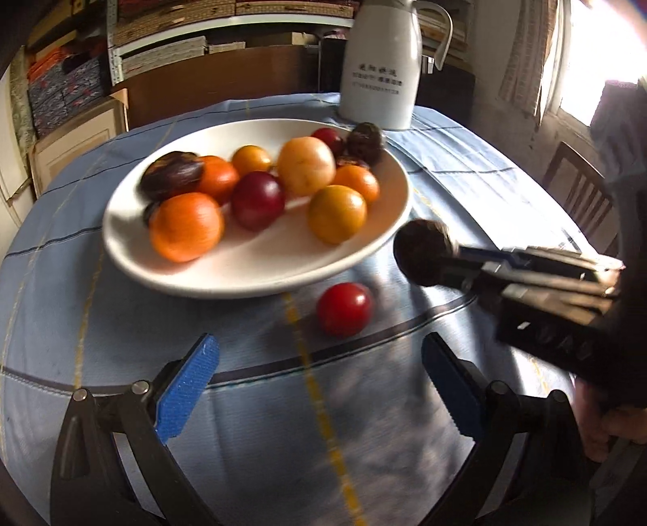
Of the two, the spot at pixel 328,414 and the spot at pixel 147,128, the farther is the spot at pixel 147,128.
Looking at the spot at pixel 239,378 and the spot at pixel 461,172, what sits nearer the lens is the spot at pixel 239,378.
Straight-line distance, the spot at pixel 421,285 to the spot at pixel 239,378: 11.2 centimeters.
